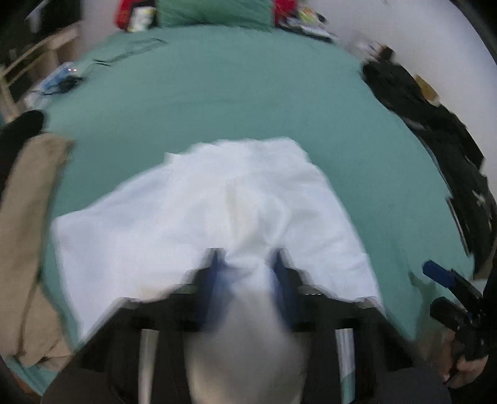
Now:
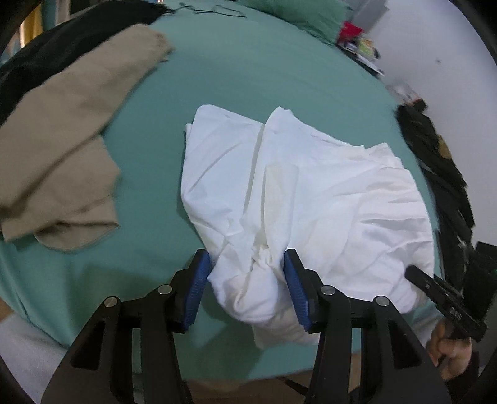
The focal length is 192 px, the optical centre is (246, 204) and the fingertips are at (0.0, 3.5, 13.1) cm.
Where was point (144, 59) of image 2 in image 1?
[41, 184]
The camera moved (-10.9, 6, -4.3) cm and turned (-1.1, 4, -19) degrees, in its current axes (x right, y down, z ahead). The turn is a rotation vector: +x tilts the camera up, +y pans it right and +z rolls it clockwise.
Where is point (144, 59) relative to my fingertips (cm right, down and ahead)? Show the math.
In image 1: (41, 184)
Lens distortion: too large to triangulate
Estimated depth ≈ 14.5 cm
Right of the camera ≈ -11.3 cm
Down from the camera ≈ -16.2 cm
Offset = (right, down, depth) - fingertips = (-11.3, -16.2, 14.5) - (0.0, 3.5, 13.1) = (-11.3, -19.7, 1.4) cm
Would closing now pinch that exact spot? no
